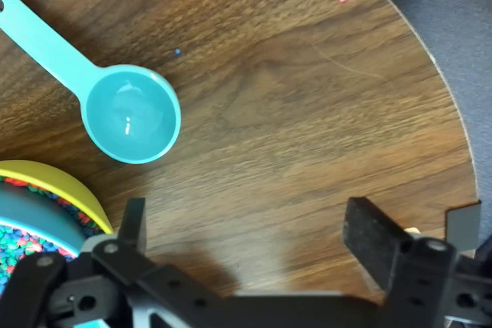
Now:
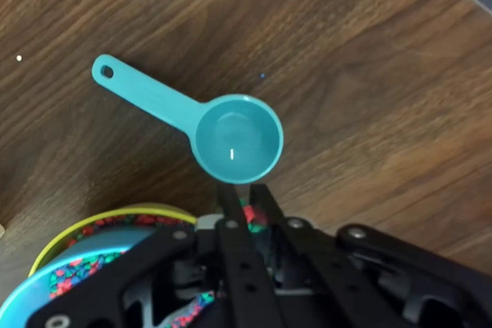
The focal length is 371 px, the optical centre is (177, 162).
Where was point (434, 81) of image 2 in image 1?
[351, 99]
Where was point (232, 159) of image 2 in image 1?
[126, 135]
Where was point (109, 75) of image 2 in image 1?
[0, 8]
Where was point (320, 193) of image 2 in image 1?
[218, 186]
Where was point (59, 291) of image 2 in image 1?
out of view
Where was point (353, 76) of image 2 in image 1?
[272, 74]
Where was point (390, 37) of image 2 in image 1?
[318, 42]
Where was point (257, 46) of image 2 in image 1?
[177, 17]
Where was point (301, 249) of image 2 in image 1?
on the gripper
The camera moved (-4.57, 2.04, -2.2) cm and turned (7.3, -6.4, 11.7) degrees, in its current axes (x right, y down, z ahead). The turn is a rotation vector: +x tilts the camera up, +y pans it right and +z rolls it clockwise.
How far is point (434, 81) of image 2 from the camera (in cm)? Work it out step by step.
Match in image 1: (351, 99)
Lens distortion: small
With the camera's turn undone = (351, 99) rotated by (-7.3, 6.4, -11.7) degrees = (388, 105)
Disparity in x = 388 - 434 = -46 px
Pixels from centre = 388 - 177 = 211 px
Depth = (focal length × move right - pixels from centre × move ahead) / disparity = (371 × (-4.57) - 211 × (-2.2)) / (-46) = (-1695.47 - (-464.2)) / (-46) = -1231.27 / (-46) = 26.8 cm
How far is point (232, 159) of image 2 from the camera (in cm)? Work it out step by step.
Match in image 1: (126, 135)
Lens distortion: small
With the camera's turn undone = (126, 135) rotated by (-7.3, 6.4, -11.7) degrees = (168, 189)
Disparity in x = 168 - 232 = -64 px
Pixels from centre = 168 - 177 = -9 px
Depth = (focal length × move right - pixels from centre × move ahead) / disparity = (371 × (-4.57) - (-9) × (-2.2)) / (-64) = (-1695.47 - 19.8) / (-64) = -1715.27 / (-64) = 26.8 cm
